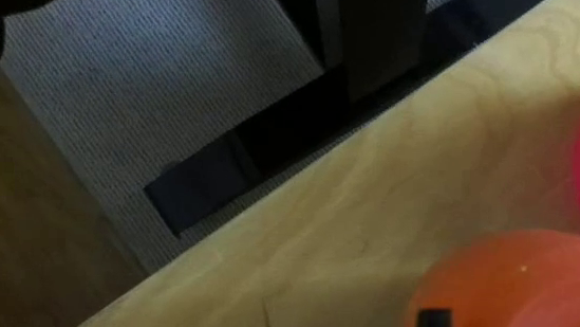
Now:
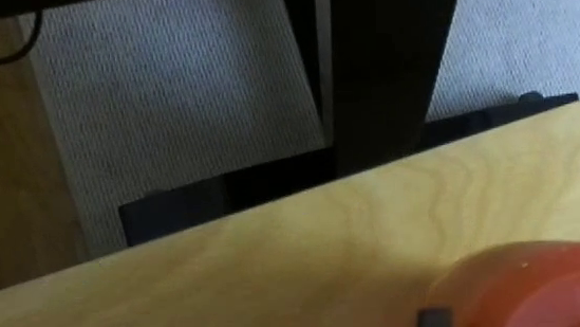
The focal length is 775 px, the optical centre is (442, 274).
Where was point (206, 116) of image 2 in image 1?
[193, 77]
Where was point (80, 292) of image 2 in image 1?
[256, 233]
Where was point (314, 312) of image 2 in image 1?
[473, 192]
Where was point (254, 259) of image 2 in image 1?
[402, 158]
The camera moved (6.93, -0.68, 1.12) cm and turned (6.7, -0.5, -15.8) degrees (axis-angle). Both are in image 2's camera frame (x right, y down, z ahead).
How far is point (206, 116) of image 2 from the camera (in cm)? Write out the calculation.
Match in image 1: (193, 77)
Lens distortion: small
With the camera's turn undone = (193, 77) rotated by (-6.7, 0.5, 15.8) degrees = (256, 113)
Disparity in x = 256 − 206 = 50 px
Pixels from centre = 256 − 442 = -186 px
Depth = (focal length × move right − pixels from centre × move ahead) ÷ disparity = (775 × 6.93 − (-186) × 1.12) ÷ 50 = (5370.75 − (-208.32)) ÷ 50 = 5579.07 ÷ 50 = 111.6 cm
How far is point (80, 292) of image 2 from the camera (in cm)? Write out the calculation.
Match in image 1: (256, 233)
Lens distortion: small
With the camera's turn undone = (256, 233) rotated by (-6.7, 0.5, 15.8) degrees = (269, 275)
Disparity in x = 269 − 80 = 189 px
Pixels from centre = 269 − 442 = -173 px
Depth = (focal length × move right − pixels from centre × move ahead) ÷ disparity = (775 × 6.93 − (-173) × 1.12) ÷ 189 = (5370.75 − (-193.76)) ÷ 189 = 5564.51 ÷ 189 = 29.4 cm
